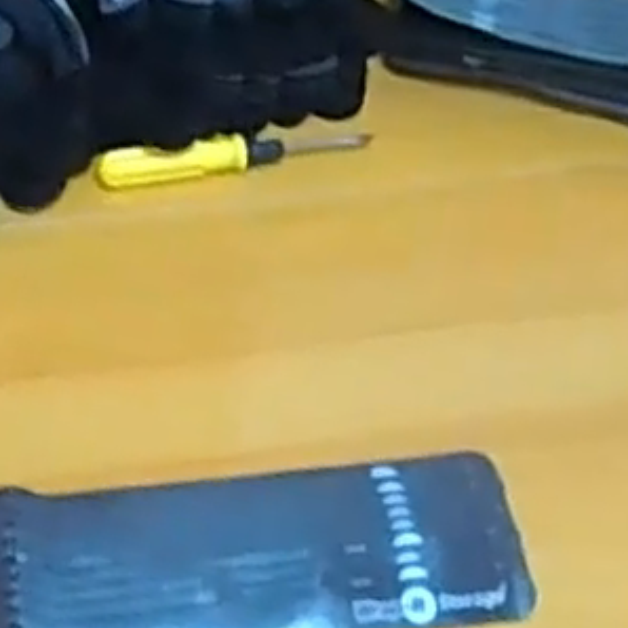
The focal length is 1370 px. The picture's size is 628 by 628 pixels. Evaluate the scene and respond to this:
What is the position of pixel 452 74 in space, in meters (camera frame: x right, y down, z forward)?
(0.067, -0.118, 0.674)

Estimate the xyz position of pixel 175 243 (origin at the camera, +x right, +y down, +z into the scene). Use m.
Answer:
(-0.063, -0.032, 0.616)

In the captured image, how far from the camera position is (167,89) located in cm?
61.1

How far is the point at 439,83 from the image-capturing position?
680 mm

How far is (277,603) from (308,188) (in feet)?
0.689

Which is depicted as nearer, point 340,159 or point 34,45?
point 34,45

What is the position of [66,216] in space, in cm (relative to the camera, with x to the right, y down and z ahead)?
(-11.3, -4.5, 61.7)

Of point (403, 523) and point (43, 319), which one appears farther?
point (43, 319)

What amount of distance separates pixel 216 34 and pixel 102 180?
0.277 ft

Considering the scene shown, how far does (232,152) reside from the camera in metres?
0.632

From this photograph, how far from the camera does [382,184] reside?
25.37 inches

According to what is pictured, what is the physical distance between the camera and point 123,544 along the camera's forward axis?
51.3 cm

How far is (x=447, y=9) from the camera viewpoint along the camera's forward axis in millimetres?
660

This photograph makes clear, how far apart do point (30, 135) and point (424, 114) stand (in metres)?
0.196

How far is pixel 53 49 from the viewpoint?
56.7 cm

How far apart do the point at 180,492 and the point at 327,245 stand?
0.145 m

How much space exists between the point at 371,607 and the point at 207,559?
6.3cm

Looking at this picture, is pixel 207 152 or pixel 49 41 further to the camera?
pixel 207 152

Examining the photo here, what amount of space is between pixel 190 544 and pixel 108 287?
0.451ft

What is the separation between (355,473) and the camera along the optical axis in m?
0.548

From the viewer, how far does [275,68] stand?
0.631 meters
